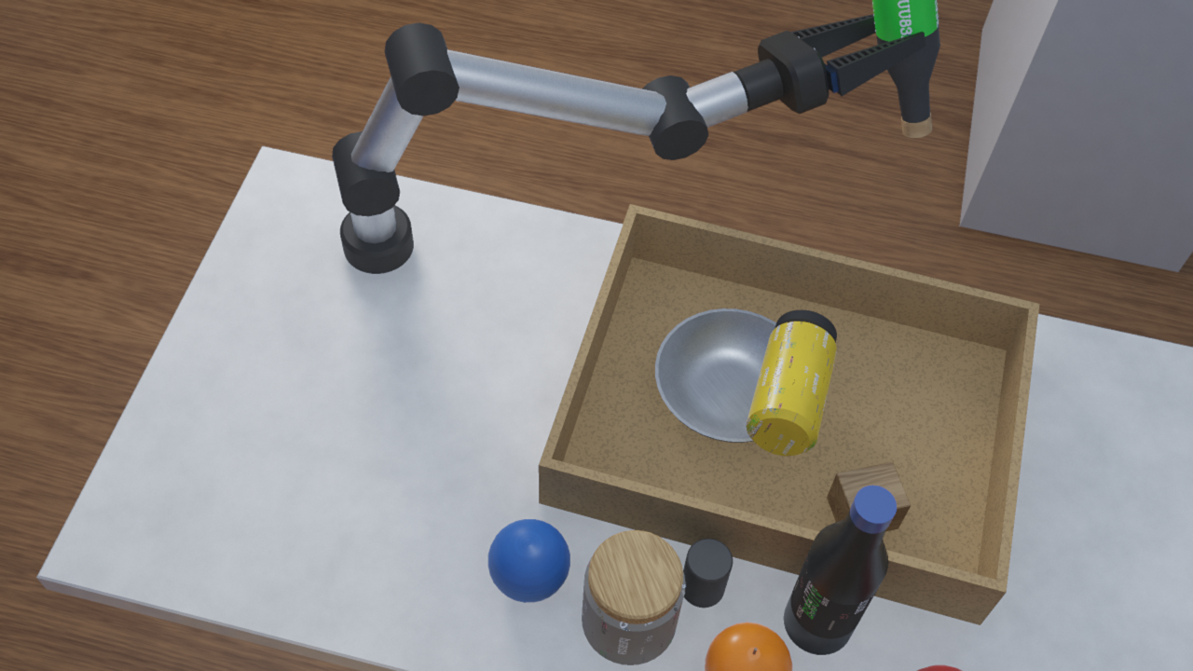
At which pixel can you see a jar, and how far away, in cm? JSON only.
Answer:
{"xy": [793, 384], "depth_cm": 110.8}

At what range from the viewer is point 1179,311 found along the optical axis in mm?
2322

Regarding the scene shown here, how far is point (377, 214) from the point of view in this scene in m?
1.223

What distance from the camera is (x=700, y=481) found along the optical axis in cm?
117.5

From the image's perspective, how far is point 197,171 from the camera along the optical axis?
2.425 metres

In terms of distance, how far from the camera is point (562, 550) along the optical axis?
1.076m

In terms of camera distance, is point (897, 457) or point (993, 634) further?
point (897, 457)

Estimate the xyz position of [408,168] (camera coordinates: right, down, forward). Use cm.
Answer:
(-35.8, -31.9, 244.6)

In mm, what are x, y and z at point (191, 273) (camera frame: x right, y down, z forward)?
(-724, -111, 2295)

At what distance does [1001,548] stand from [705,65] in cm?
171.8

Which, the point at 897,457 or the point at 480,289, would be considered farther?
the point at 480,289

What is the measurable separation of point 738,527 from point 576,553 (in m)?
0.149

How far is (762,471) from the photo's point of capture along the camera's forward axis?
1.183 m

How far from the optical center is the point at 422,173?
244.0 centimetres

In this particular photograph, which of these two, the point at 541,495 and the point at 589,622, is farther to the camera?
the point at 541,495

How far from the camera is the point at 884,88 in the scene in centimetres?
260.4

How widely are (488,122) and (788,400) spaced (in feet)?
5.064

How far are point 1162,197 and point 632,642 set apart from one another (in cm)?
160.1
